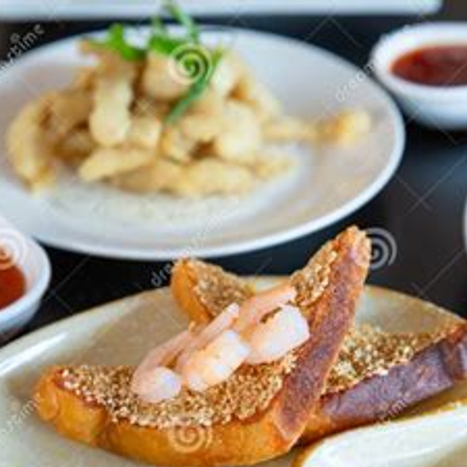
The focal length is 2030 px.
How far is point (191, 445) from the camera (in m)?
0.719
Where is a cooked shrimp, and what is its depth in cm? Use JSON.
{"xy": [158, 364], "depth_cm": 73.7}
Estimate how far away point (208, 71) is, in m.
0.888
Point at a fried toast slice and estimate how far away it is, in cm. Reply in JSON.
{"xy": [362, 355], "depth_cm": 74.5}
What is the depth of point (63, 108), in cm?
89.8
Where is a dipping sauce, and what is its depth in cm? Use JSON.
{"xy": [453, 65], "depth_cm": 95.5}
